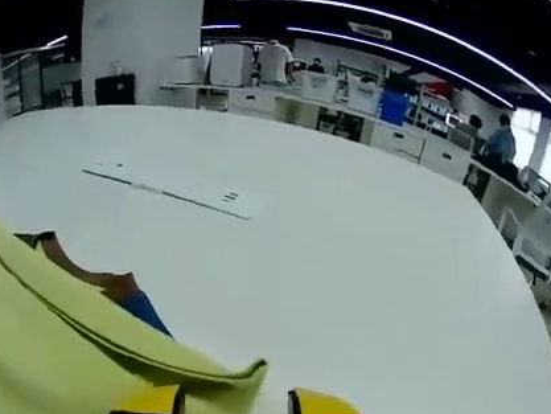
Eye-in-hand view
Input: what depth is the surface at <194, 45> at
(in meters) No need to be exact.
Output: 2.84 m
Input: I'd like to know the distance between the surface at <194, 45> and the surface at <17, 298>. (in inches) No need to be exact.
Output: 136 in
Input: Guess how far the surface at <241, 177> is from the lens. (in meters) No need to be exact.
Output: 0.40 m
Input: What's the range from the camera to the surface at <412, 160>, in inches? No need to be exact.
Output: 75 in
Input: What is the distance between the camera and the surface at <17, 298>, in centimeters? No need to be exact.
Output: 13 cm
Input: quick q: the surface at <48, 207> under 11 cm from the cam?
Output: No
